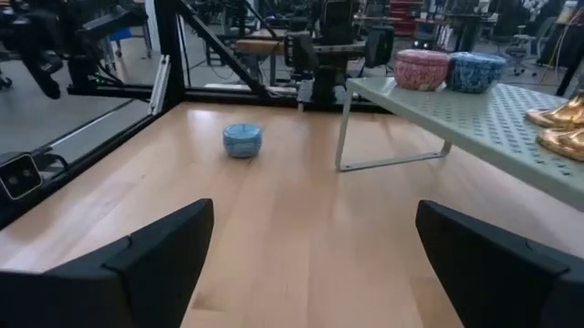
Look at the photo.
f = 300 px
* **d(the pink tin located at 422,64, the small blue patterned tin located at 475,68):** 0.062 metres.
